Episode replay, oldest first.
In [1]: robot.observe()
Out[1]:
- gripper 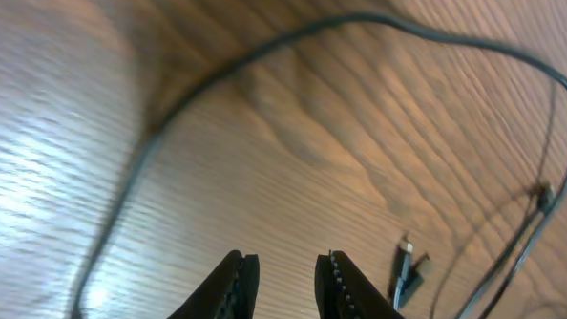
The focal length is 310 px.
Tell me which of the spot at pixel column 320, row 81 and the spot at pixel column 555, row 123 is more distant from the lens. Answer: The spot at pixel column 555, row 123, I'd say.
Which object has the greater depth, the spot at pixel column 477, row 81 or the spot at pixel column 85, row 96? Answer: It's the spot at pixel column 477, row 81.
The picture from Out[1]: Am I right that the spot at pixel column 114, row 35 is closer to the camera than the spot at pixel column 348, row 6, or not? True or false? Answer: true
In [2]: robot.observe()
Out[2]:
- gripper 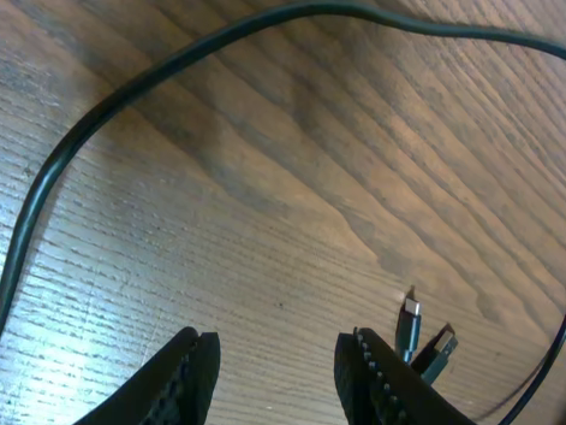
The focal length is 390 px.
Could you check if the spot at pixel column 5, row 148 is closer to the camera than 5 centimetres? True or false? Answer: false
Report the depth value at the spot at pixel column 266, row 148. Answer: I'd estimate 14.7 centimetres.
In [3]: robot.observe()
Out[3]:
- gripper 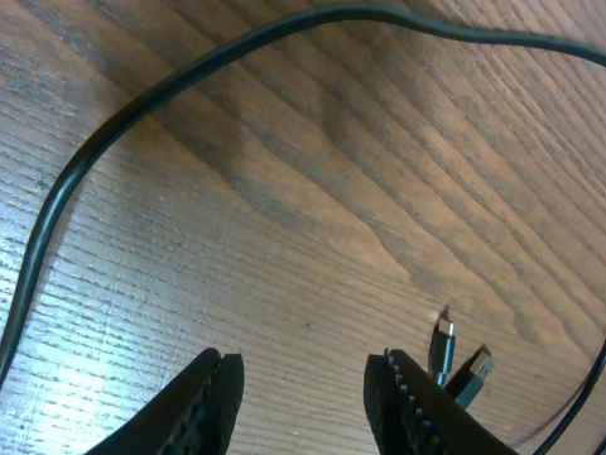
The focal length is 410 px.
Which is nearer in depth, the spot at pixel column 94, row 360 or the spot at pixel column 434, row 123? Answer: Pretty sure it's the spot at pixel column 94, row 360.
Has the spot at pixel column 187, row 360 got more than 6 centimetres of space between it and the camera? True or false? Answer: true
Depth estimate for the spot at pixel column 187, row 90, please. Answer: Estimated at 12.7 centimetres.
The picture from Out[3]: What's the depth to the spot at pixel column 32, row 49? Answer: I'd say 11.0 centimetres.
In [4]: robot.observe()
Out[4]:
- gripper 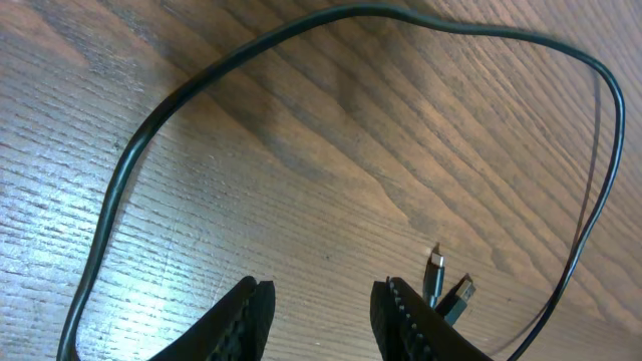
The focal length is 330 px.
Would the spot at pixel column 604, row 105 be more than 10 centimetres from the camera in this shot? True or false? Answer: true
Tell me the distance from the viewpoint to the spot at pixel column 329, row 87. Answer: 14.4 centimetres or so.
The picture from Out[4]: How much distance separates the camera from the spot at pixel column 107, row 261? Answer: About 12.9 centimetres.
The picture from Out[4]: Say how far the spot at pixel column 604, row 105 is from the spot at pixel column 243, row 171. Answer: That's roughly 24.9 centimetres.
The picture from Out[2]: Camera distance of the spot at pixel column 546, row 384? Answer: About 28.3 centimetres from the camera.
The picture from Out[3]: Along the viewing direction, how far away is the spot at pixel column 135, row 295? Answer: It's about 13.9 centimetres away.
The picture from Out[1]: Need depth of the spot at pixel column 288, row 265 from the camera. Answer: I'd estimate 17.9 centimetres.
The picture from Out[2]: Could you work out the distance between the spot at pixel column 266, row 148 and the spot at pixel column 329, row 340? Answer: ~9.8 centimetres
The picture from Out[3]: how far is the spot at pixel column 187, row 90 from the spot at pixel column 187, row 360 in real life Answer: 9.6 centimetres or so.
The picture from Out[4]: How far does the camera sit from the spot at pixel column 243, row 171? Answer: 14.0 centimetres or so.
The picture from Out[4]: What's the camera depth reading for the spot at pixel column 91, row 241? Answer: I'd say 12.5 centimetres.
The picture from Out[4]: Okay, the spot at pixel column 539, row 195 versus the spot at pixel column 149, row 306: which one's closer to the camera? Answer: Pretty sure it's the spot at pixel column 149, row 306.
